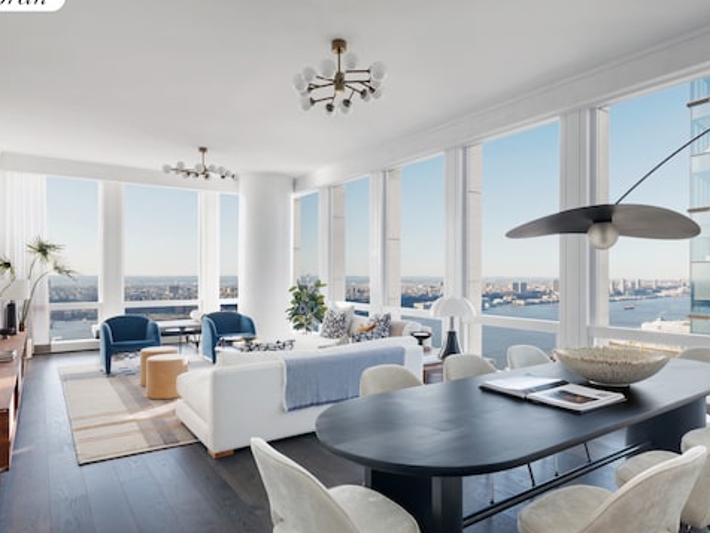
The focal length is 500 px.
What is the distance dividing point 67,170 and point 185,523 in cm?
710

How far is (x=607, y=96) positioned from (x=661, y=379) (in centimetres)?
277

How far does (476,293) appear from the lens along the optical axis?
19.1 ft

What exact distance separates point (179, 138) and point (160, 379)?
3.26m

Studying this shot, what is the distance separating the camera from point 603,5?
127 inches

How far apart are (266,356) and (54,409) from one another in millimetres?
2474

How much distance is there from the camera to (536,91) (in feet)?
15.7

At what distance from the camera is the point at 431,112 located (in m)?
5.54

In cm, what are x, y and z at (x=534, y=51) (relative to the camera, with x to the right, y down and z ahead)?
(144, -172, 394)

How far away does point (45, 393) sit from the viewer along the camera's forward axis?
5.46 m

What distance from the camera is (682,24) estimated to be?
348cm

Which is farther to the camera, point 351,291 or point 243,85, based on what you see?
point 351,291

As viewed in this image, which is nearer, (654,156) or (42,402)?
(654,156)

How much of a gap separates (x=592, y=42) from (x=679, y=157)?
1.18m

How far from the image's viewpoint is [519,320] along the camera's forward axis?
5148 mm

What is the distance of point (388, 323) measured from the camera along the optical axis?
5.84 metres

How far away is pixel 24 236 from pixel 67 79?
4225 millimetres

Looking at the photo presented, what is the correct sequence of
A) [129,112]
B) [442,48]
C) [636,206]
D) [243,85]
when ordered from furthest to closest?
[129,112]
[243,85]
[442,48]
[636,206]

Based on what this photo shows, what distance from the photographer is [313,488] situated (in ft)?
4.33

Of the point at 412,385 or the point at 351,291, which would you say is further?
the point at 351,291

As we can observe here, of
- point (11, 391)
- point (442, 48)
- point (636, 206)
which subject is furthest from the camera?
point (442, 48)

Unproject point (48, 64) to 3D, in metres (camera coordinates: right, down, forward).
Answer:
(-2.59, -1.71, 4.40)

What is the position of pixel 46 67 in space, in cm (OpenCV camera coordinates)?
(-264, -171, 446)
